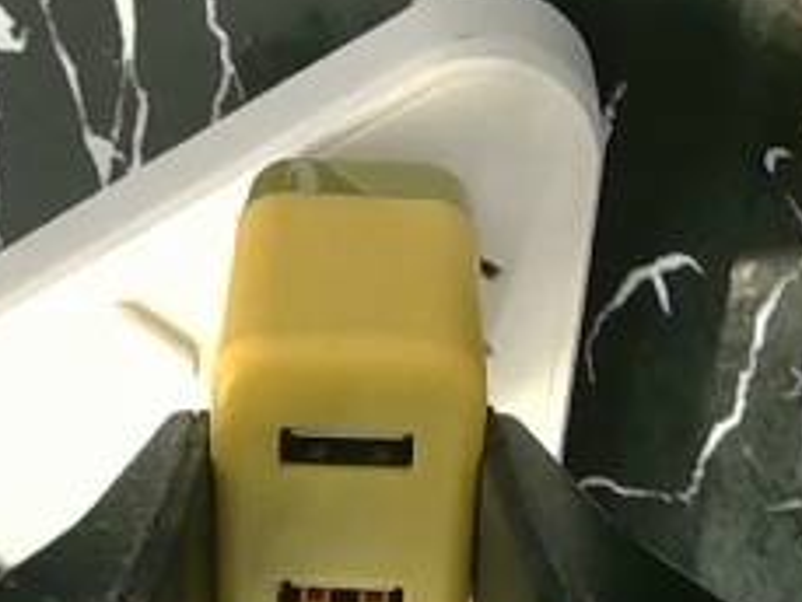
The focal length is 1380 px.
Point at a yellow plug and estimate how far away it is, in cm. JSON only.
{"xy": [351, 362], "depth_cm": 12.5}
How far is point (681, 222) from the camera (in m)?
0.186
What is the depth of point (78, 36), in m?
0.253
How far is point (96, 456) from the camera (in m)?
0.185
